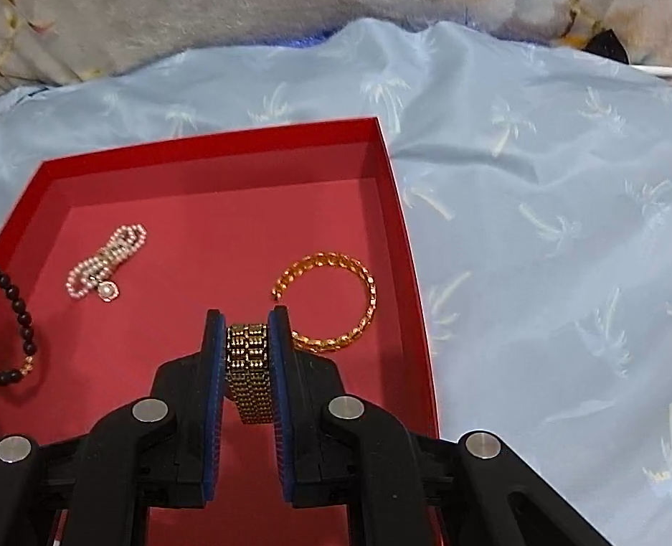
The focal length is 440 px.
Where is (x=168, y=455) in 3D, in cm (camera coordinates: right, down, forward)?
(-2.7, 3.2, 6.7)

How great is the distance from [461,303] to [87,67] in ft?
1.513

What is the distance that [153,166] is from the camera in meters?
0.276

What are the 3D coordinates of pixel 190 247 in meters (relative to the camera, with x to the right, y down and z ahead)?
(-0.091, -0.015, 0.268)

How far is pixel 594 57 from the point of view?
32.6 centimetres

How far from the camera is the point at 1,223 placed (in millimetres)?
285

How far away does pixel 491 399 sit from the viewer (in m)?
0.201

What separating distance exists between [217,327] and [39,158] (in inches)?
13.73

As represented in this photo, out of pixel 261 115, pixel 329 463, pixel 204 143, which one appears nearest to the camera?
pixel 329 463

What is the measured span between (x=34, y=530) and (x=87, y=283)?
0.727 feet

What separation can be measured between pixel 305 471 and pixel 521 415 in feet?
0.535

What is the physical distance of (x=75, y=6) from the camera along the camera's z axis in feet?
1.105

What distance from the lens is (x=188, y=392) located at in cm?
8.1

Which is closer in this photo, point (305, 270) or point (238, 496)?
point (238, 496)

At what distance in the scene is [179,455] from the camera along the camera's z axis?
67 mm

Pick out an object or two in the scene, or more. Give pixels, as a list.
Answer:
- gold chain bangle [328, 299]
- gold mesh band [250, 372]

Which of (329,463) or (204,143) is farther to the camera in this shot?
(204,143)

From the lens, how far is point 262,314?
0.237m
